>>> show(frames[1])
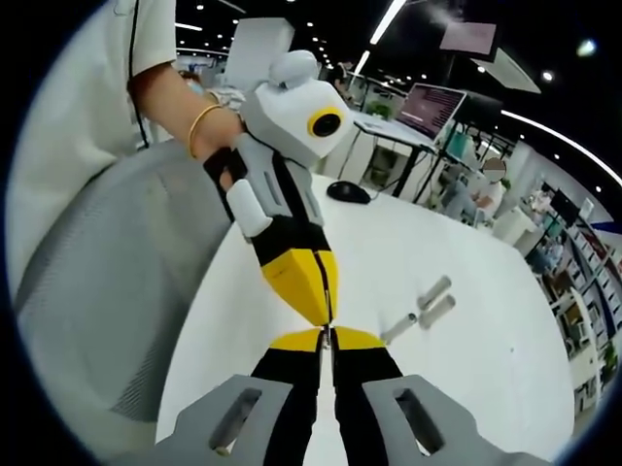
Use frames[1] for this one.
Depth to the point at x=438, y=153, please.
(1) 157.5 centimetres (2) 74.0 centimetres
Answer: (1)
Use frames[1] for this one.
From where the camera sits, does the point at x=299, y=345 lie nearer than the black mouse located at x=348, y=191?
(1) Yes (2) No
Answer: (1)
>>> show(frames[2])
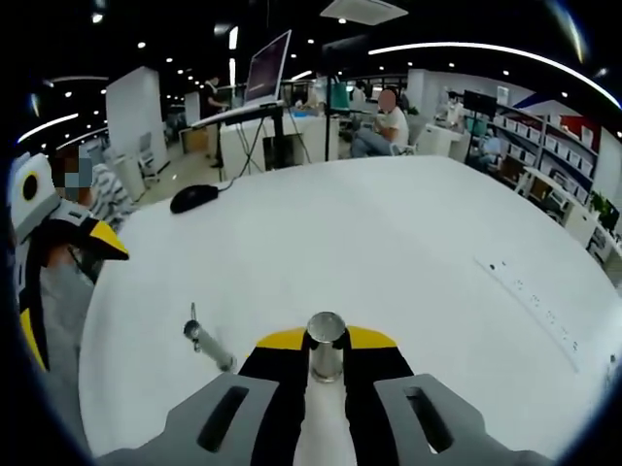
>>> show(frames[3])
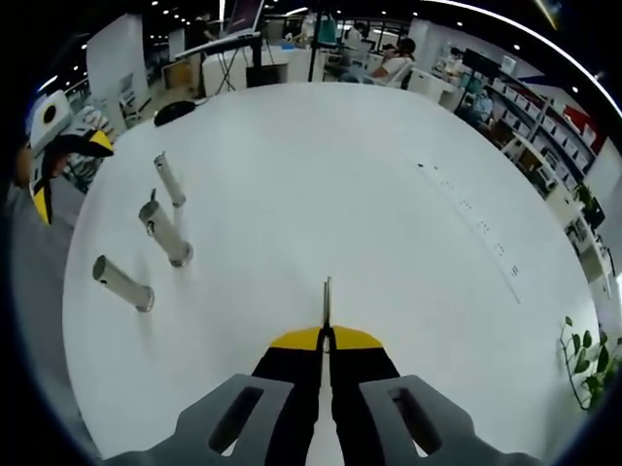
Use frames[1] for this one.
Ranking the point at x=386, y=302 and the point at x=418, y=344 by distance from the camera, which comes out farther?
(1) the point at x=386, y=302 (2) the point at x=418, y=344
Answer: (1)
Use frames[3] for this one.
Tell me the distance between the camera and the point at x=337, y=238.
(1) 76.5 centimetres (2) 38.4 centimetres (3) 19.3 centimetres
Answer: (3)
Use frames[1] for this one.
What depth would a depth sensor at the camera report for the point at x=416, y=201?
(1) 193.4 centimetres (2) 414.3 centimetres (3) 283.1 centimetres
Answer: (1)
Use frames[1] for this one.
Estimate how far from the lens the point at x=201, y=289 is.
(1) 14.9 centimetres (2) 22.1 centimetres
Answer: (2)
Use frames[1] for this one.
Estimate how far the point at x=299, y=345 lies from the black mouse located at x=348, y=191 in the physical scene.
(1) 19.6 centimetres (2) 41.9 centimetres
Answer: (2)
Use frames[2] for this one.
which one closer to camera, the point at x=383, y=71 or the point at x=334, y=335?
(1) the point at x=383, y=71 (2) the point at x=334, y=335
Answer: (2)
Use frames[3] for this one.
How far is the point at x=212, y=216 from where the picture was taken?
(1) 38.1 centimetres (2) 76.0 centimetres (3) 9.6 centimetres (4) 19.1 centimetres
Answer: (4)
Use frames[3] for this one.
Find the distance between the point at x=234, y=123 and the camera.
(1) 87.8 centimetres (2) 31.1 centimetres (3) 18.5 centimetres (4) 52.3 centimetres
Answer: (2)
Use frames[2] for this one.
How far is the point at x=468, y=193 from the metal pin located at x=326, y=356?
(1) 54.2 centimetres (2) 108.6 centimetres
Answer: (1)
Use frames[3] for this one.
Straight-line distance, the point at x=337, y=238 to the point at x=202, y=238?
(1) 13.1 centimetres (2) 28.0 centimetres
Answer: (1)
